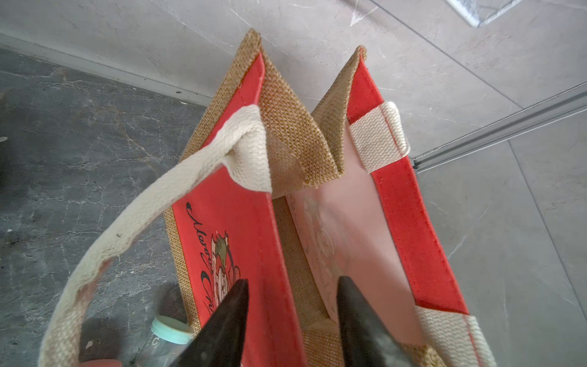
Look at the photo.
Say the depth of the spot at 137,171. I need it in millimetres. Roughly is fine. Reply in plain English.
The spot at 137,171 sits about 270 mm away.
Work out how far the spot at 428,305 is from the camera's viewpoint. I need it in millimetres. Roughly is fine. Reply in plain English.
Close to 126 mm.
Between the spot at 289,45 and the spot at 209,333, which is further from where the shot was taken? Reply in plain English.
It would be the spot at 289,45.
